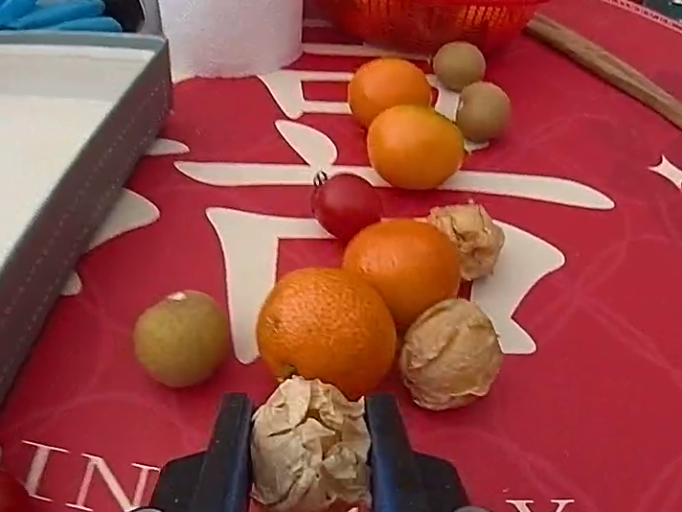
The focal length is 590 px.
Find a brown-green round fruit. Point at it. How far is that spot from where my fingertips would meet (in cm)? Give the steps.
Where the fingertips would meet: pixel (304, 417), depth ≈ 13.1 cm
Brown-green round fruit: pixel (184, 334), depth ≈ 15.3 cm
Ahead = object depth − fingertip depth = 15.3 − 13.1 = 2.2 cm
Right of the fingertips ≈ -3.2 cm
Down from the fingertips ≈ -1.6 cm
Straight-line distance = √(ahead² + right² + down²) = √(2.2² + (-3.2)² + (-1.6)²) = 4.2 cm
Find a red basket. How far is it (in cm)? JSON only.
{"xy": [375, 9], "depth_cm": 28.4}
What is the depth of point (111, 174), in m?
0.203
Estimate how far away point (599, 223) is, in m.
0.223
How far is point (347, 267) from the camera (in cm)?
16.9
